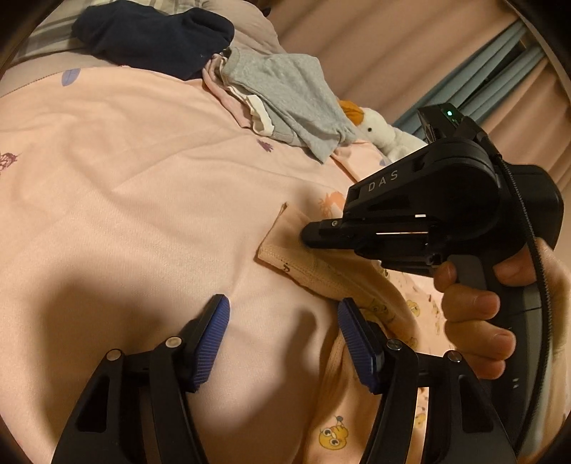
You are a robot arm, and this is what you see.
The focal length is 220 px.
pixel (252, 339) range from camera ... 10.2 cm
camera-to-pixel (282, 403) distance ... 8.9 cm
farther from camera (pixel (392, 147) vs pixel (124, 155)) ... pixel (392, 147)
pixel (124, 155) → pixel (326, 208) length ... 20.0 cm
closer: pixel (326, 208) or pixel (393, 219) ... pixel (393, 219)
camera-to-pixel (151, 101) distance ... 15.4 cm
